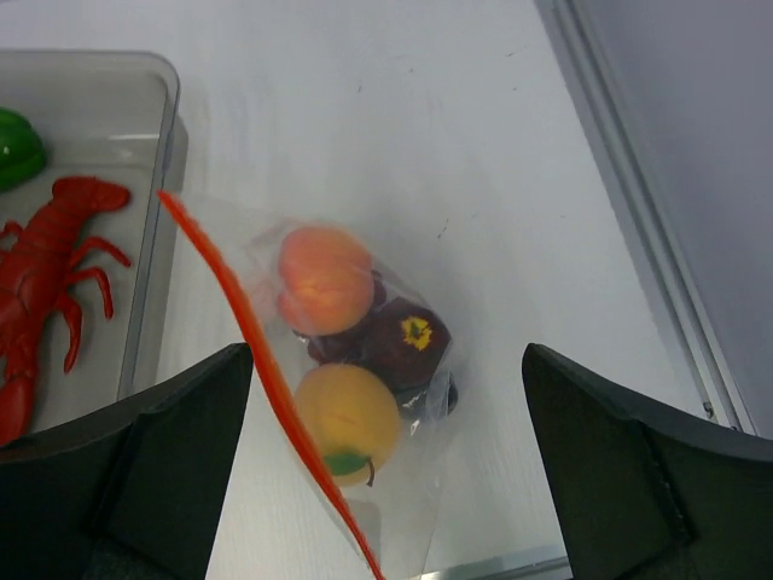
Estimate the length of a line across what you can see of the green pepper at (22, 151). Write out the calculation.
Physical size ≈ 6.4 cm
Opposite edges: (22, 116), (22, 181)
Size in pixels = 181 - 116 = 65 px
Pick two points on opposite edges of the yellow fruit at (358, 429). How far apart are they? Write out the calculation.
Physical size ≈ 7.8 cm
Opposite edges: (323, 365), (380, 468)
Size in pixels = √((380 - 323)² + (468 - 365)²) = 118 px
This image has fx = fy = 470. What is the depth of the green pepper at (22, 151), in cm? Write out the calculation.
Depth = focal length × physical size / size in pixels = 470 × 6.4 / 65 = 46.3 cm
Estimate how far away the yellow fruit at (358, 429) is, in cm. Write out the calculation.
Depth = focal length × physical size / size in pixels = 470 × 7.8 / 118 = 31.1 cm
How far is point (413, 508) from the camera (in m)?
0.41
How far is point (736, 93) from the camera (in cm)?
40.2
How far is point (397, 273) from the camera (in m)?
0.46
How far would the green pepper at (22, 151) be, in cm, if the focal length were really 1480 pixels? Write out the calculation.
Depth = focal length × physical size / size in pixels = 1480 × 6.4 / 65 = 145.7 cm
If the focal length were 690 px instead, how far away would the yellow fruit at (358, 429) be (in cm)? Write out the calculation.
Depth = focal length × physical size / size in pixels = 690 × 7.8 / 118 = 45.6 cm
